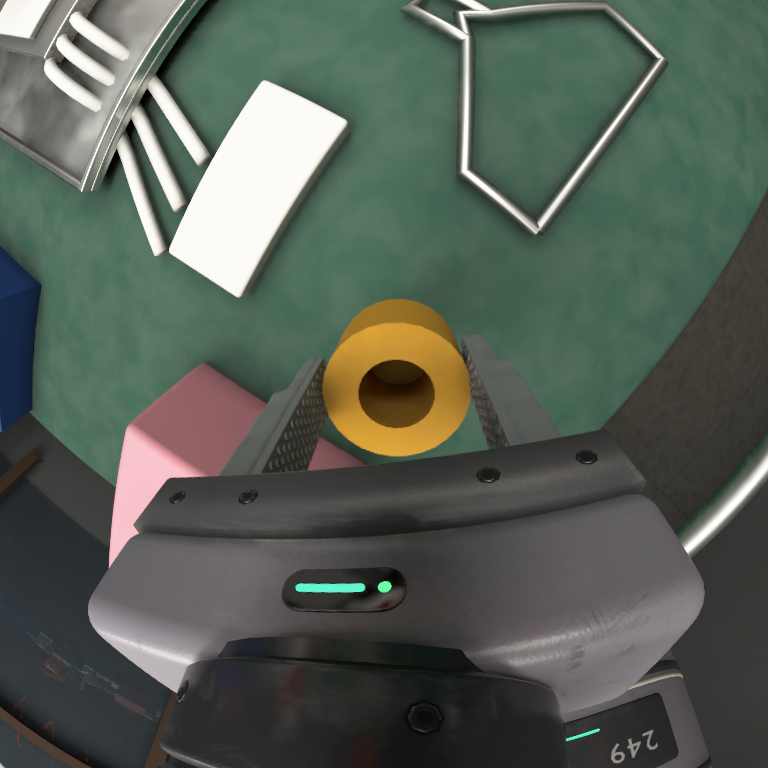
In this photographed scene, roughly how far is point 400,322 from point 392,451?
67 mm

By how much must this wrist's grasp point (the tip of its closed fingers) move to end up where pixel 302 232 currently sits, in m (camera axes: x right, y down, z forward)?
(-0.078, -0.126, 0.114)

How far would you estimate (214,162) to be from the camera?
24.9cm

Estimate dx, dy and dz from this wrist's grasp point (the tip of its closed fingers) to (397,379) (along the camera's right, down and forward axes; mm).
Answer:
(2, 5, 36)

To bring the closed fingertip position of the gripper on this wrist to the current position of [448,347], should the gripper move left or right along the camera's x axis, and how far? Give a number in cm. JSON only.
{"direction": "right", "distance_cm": 2.3}

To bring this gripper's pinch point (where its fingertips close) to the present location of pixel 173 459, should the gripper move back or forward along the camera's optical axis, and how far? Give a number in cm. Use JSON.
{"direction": "forward", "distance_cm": 5.6}

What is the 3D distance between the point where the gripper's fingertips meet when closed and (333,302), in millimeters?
163

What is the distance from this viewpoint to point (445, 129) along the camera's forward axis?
0.835 feet

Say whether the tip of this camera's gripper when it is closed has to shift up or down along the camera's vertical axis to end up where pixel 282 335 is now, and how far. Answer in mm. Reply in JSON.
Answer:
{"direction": "up", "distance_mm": 39}

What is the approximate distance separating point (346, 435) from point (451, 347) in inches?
2.67

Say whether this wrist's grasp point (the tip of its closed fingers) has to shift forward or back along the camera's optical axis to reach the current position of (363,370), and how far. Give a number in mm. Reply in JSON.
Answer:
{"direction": "back", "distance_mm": 20}

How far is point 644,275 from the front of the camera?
11.47 inches

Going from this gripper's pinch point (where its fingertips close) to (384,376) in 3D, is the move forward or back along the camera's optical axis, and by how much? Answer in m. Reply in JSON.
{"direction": "forward", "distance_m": 0.035}

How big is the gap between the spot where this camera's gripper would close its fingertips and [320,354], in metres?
0.176

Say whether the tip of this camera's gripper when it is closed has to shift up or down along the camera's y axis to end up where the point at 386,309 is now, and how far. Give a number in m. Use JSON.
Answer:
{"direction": "up", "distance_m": 0.029}

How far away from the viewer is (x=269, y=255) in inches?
12.00

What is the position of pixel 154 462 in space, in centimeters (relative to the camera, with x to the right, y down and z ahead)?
(-17.9, 6.1, 24.1)

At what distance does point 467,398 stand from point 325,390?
67 millimetres

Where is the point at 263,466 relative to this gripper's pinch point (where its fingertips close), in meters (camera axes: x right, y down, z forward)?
(-0.042, 0.033, -0.082)

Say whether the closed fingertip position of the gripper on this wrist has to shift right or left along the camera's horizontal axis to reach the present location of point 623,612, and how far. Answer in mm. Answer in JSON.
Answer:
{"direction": "right", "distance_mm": 25}
